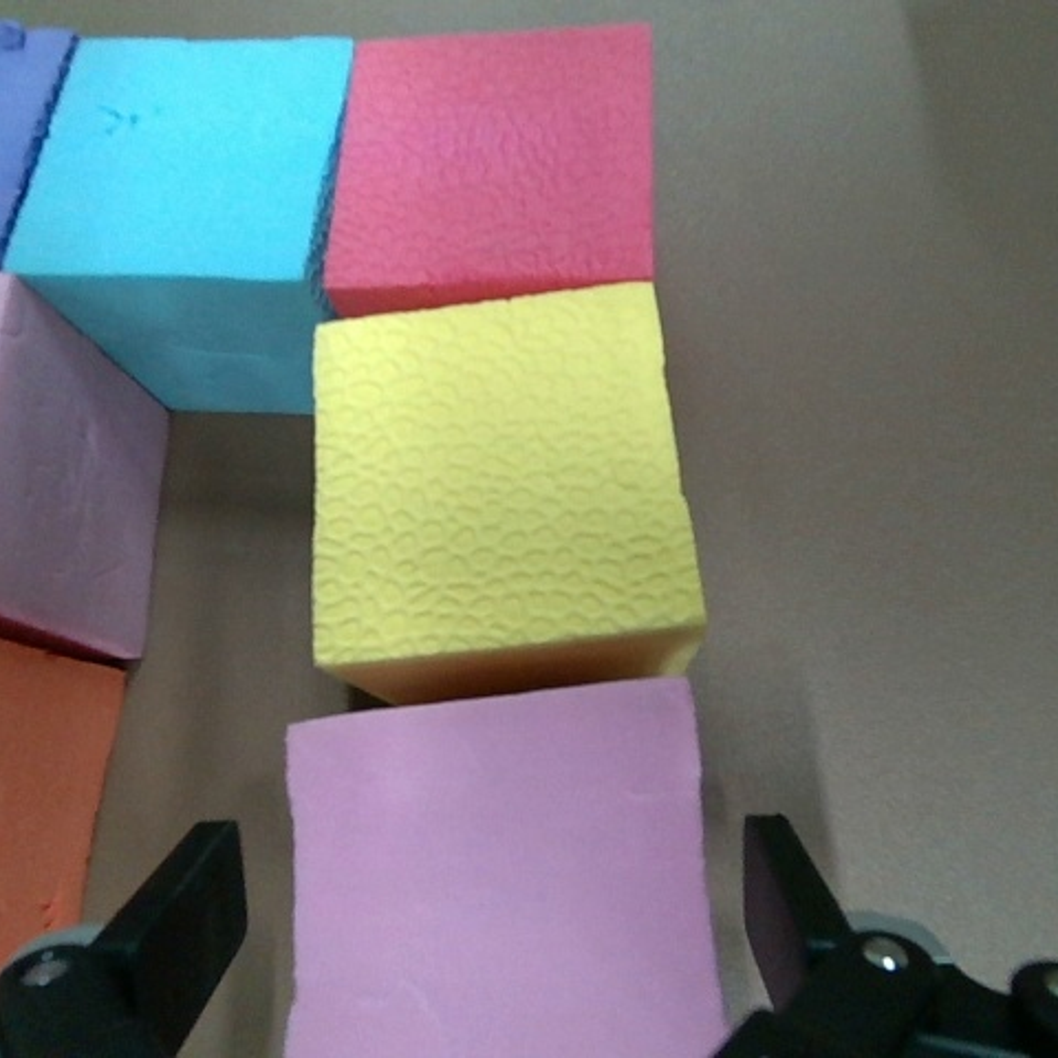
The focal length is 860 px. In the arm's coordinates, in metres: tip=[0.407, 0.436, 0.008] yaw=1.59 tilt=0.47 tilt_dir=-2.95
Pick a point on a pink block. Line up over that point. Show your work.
Pink block: at (497, 871)
Going straight down, the gripper lands at: (495, 842)
Gap right in the picture ≈ 0.007 m
Gap up in the picture ≈ -0.003 m
Picture right, in the arm's axes = (cos(yaw), sin(yaw)) = (cos(1.59), sin(1.59)) = (-0.019, 1.000)
Picture up, in the arm's axes = (-sin(yaw), cos(yaw)) = (-1.000, -0.019)
Move = gap right · picture right + gap up · picture up = 0.007 · (-0.019, 1.000) + (-0.003) · (-1.000, -0.019) = (0.003, 0.007) m
New position = tip + move = (0.407, 0.436) + (0.003, 0.007) = (0.410, 0.443) m
Length of the move = √(0.003² + 0.007²) = 0.008 m
Lined up before moving (within 0.02 m)? 0.008 < 0.02, so yes
